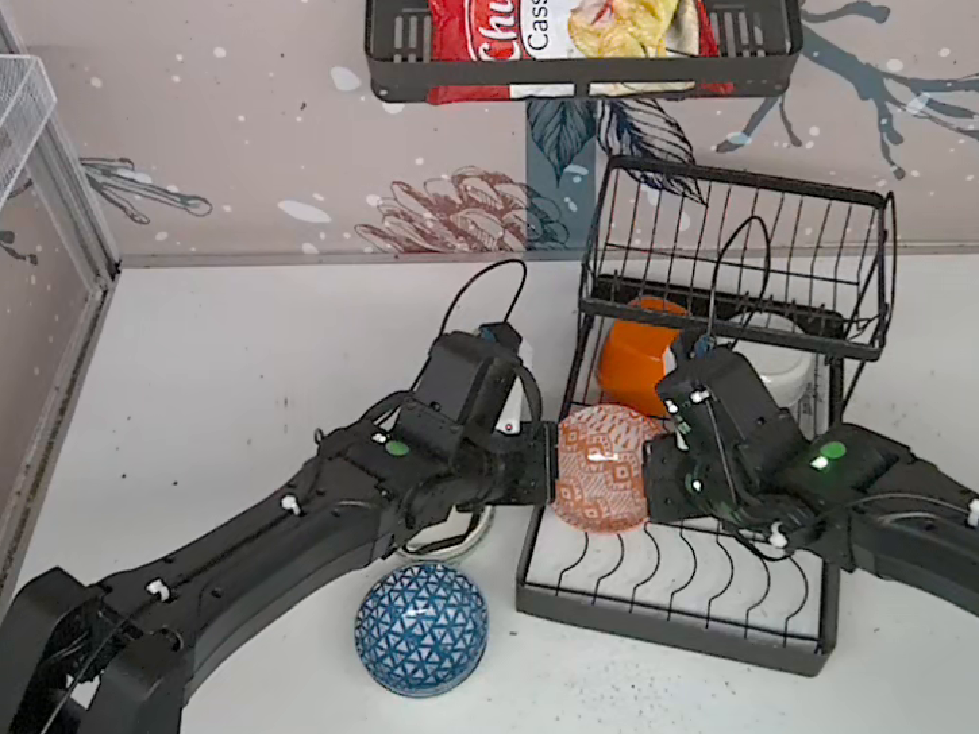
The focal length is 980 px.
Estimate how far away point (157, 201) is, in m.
1.209
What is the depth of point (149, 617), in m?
0.472
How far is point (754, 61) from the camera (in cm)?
94.4
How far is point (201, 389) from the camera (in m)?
1.127
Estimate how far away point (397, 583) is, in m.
0.880
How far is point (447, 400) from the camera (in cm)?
67.2
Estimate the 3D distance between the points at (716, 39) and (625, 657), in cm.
59.3
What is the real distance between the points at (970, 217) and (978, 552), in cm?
79.5
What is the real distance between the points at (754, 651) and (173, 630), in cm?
58.4
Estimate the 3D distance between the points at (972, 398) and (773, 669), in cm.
42.3
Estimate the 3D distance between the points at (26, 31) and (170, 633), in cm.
80.3
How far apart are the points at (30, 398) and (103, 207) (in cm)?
25.0
